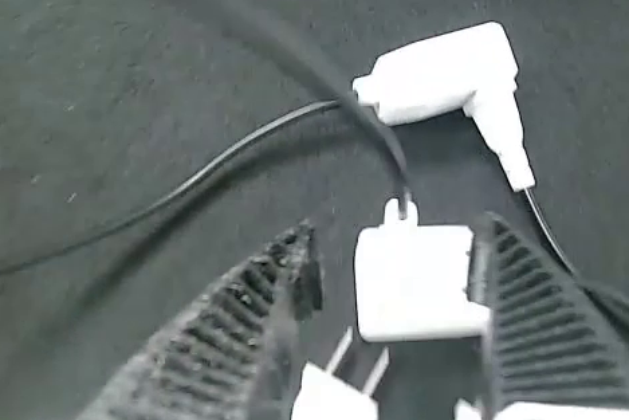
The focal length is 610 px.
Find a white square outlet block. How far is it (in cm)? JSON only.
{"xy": [415, 283], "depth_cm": 18.5}
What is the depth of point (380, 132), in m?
0.22
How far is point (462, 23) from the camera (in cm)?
25.8
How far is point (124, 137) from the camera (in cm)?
21.3
